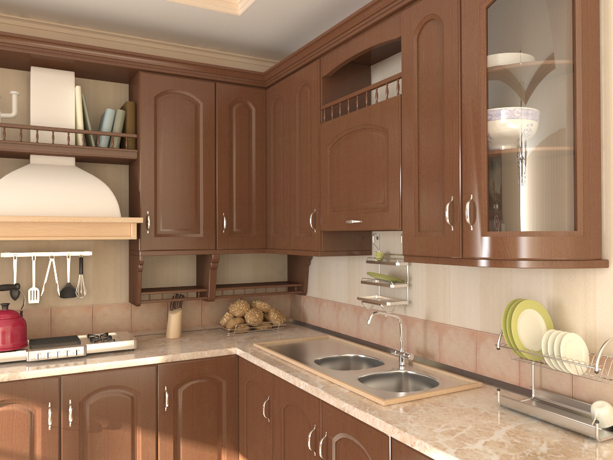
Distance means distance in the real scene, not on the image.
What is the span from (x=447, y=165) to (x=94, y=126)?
2.00 meters

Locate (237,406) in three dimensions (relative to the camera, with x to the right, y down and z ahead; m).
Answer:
(-0.34, 0.88, 2.63)

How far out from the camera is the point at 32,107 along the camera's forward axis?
2578 mm

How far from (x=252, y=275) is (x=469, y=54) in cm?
203

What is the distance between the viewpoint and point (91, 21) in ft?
8.99

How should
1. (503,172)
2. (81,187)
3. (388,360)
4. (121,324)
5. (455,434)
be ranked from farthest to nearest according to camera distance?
(121,324) → (81,187) → (388,360) → (503,172) → (455,434)

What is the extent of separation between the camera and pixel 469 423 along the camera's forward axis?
61.5 inches

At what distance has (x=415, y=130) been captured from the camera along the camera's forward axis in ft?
6.28

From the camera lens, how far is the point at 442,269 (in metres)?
2.22

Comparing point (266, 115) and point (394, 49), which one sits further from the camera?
point (266, 115)

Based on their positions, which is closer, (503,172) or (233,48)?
(503,172)

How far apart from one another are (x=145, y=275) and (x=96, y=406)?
2.83 ft

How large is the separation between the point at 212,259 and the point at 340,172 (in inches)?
37.0

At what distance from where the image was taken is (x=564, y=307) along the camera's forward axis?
5.67 feet

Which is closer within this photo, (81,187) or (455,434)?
(455,434)

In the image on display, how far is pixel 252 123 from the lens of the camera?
3.01 m

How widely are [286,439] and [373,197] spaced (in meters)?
1.05

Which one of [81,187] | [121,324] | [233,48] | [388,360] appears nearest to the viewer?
[388,360]

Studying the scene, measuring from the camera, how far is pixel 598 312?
5.34 feet

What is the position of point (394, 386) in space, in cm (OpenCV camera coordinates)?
(36, 64, 216)

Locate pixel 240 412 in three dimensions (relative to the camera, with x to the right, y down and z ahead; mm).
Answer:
(-324, 894, 2603)

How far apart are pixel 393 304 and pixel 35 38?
204cm

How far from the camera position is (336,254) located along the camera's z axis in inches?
101
